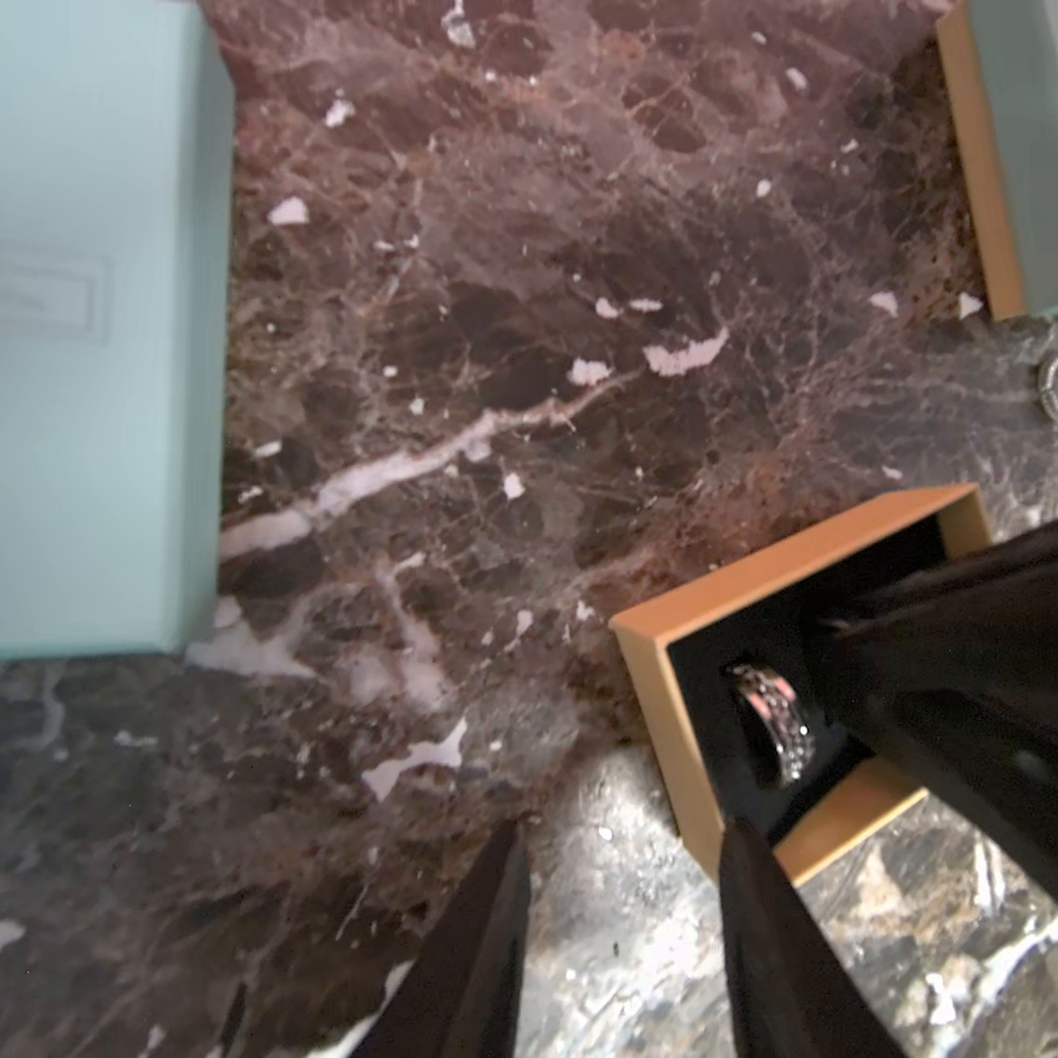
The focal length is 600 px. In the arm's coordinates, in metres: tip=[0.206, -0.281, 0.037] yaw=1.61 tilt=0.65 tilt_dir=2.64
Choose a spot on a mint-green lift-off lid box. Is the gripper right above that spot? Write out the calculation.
Mint-green lift-off lid box: pixel (13, 137)
Going straight down, the gripper lands at: (574, 794)
Error right in the picture ≈ -0.079 m
Error up in the picture ≈ 0.090 m
Picture right, in the arm's axes = (cos(yaw), sin(yaw)) = (cos(1.61), sin(1.61)) = (-0.039, 0.999)
Picture up, in the arm's axes = (-sin(yaw), cos(yaw)) = (-0.999, -0.039)
Move = error right · picture right + error up · picture up = -0.079 · (-0.039, 0.999) + 0.090 · (-0.999, -0.039) = (-0.087, -0.082) m
Goal = tip + move = (0.206, -0.281) + (-0.087, -0.082) = (0.119, -0.363) m
Length of the move = √((-0.087)² + (-0.082)²) = 0.120 m
Lined up (within 0.02 m)? 0.120 ≥ 0.02, so no
